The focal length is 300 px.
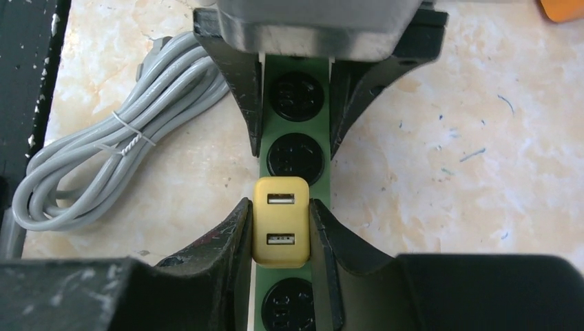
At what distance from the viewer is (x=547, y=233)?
22.8 cm

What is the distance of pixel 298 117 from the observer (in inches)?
7.70

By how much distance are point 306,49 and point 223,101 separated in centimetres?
17.4

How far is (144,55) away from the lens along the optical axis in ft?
0.77

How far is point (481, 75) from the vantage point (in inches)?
9.66

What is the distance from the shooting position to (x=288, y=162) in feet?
0.62

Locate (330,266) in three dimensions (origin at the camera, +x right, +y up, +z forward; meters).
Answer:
(0.010, -0.025, 0.077)

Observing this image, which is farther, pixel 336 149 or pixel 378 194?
pixel 378 194

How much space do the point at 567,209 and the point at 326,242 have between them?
0.815ft

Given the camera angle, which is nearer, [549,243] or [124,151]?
[124,151]

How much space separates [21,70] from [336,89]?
24.0 cm

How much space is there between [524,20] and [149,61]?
31.0 centimetres

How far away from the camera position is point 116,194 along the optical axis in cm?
20.5

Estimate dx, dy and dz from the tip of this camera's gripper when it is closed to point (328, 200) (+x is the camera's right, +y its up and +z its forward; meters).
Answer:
(0.027, 0.000, 0.041)

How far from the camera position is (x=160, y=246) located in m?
0.21

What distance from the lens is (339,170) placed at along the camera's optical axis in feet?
0.75

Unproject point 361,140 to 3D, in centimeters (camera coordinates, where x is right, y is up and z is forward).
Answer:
(5.4, 2.1, 23.2)

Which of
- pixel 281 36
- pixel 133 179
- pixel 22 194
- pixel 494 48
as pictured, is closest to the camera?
pixel 281 36

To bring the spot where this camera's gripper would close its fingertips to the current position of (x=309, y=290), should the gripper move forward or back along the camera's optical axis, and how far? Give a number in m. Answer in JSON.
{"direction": "forward", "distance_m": 0.020}

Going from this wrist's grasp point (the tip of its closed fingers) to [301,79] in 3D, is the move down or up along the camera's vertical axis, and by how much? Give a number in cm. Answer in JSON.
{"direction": "up", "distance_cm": 7.9}

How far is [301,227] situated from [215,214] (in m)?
0.11

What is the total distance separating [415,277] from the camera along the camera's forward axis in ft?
0.11

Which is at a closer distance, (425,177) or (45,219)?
(45,219)

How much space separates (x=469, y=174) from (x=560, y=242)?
0.284 ft

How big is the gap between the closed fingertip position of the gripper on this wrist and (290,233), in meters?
0.02

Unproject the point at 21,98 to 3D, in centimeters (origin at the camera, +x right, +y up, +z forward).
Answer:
(-20.6, 5.2, 22.3)

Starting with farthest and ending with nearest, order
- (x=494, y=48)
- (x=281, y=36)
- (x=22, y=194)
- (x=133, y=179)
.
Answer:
(x=494, y=48)
(x=133, y=179)
(x=22, y=194)
(x=281, y=36)
